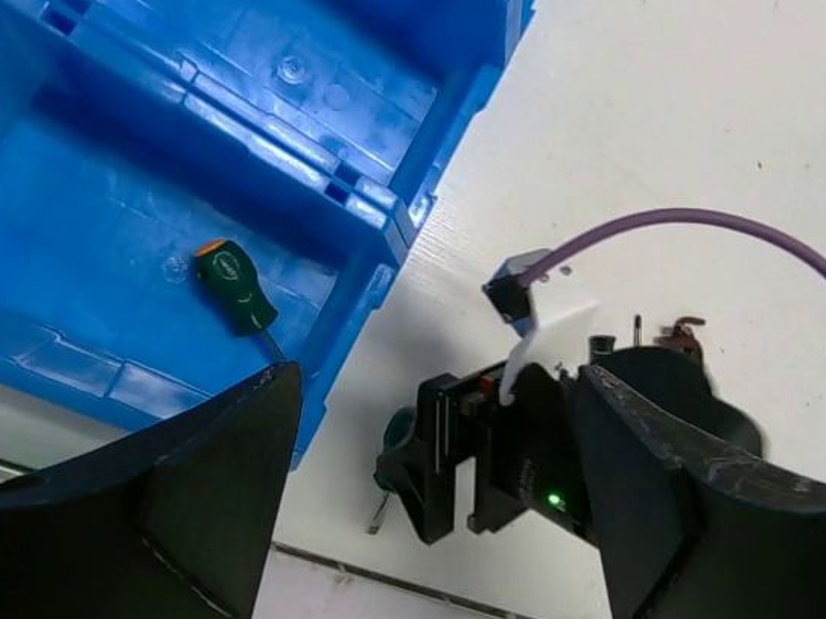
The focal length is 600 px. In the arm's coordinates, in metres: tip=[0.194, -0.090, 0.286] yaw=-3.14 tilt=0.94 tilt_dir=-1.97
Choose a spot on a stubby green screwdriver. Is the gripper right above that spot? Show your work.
Stubby green screwdriver: at (227, 274)
Spot straight below the gripper: (257, 320)
Error right in the image ≈ -0.019 m
Error up in the image ≈ 0.029 m
Image right, in the arm's axes = (cos(yaw), sin(yaw)) = (cos(-3.14), sin(-3.14)) = (-1.000, -0.002)
Image up, in the arm's axes = (-sin(yaw), cos(yaw)) = (0.002, -1.000)
Move = error right * image right + error up * image up = -0.019 * (-1.000, -0.002) + 0.029 * (0.002, -1.000) = (0.019, -0.029) m
Goal = tip + move = (0.194, -0.090) + (0.019, -0.029) = (0.213, -0.119) m
Length of the move = sqrt(0.019^2 + (-0.029)^2) = 0.035 m
Lined up (within 0.02 m)? 0.035 >= 0.02, so no
